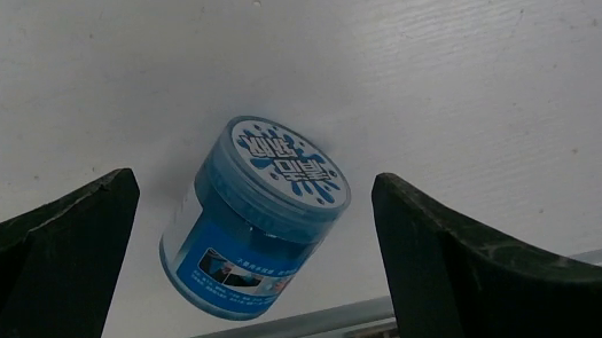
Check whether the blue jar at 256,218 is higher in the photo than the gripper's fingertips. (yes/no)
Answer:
No
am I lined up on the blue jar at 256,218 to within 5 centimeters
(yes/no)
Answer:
Yes
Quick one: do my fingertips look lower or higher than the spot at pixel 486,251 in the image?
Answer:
Higher
